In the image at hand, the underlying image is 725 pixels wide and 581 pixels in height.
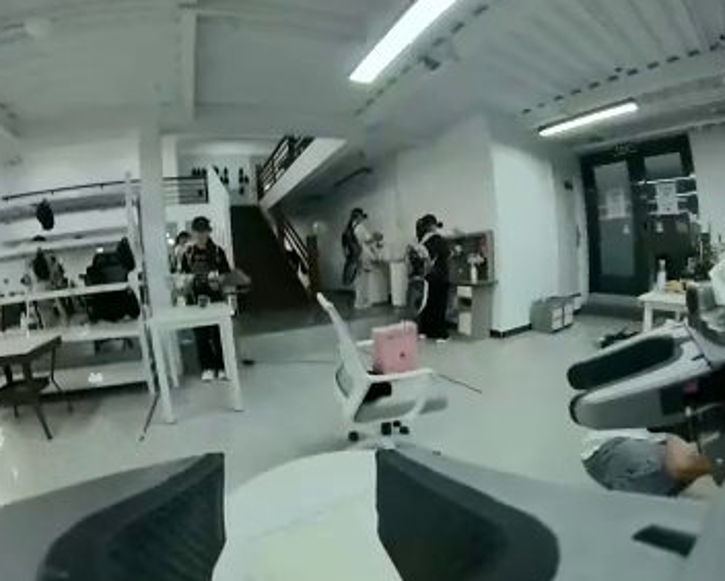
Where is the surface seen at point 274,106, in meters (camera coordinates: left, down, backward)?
(0.931, -2.130, -3.190)

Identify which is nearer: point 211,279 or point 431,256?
point 211,279

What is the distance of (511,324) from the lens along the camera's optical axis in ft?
13.223

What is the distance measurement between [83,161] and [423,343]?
701.3 cm

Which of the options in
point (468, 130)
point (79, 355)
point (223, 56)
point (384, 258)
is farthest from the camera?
point (384, 258)

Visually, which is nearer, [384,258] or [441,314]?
[441,314]

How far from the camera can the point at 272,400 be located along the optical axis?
2262 millimetres

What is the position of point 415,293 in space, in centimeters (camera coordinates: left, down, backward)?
(-62.8, 3.5, -375.6)

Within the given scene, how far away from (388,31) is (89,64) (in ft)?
7.673

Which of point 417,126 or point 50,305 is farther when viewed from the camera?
point 417,126

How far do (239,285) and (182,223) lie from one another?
407.5cm

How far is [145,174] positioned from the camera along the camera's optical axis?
8.385 ft

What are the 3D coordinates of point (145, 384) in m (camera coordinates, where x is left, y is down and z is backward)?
(2.060, 0.908, -2.456)

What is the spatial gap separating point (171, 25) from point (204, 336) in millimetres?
2622

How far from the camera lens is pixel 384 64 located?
2.108 metres

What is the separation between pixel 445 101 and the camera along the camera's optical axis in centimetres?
356.0

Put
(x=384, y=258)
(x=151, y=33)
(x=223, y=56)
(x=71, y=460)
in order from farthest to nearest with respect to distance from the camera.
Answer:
(x=384, y=258) → (x=223, y=56) → (x=151, y=33) → (x=71, y=460)

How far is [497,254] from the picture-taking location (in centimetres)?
388.4

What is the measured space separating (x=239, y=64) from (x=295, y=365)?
2951 mm

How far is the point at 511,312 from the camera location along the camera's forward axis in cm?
401.8

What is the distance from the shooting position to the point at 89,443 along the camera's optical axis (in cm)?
139.7

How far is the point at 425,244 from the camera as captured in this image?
368.2 centimetres

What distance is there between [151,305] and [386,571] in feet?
10.442
